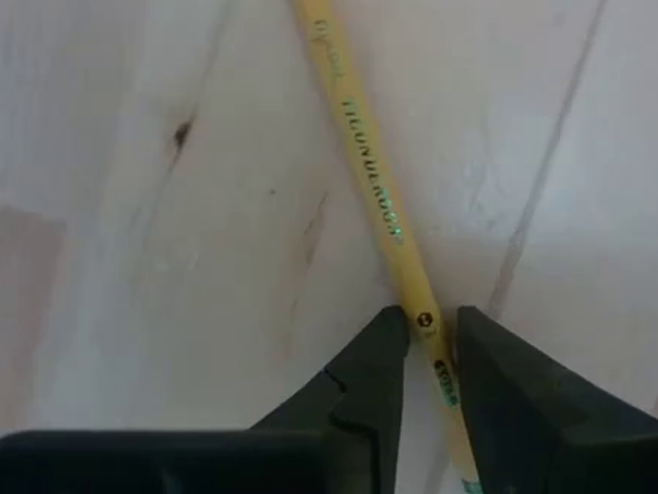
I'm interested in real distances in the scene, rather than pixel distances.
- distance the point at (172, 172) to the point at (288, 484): 0.07m
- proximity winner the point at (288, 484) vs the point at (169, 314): the point at (288, 484)
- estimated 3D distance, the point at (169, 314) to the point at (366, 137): 0.05m
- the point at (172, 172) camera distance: 0.09m
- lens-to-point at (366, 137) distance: 0.09m
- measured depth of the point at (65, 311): 0.10m
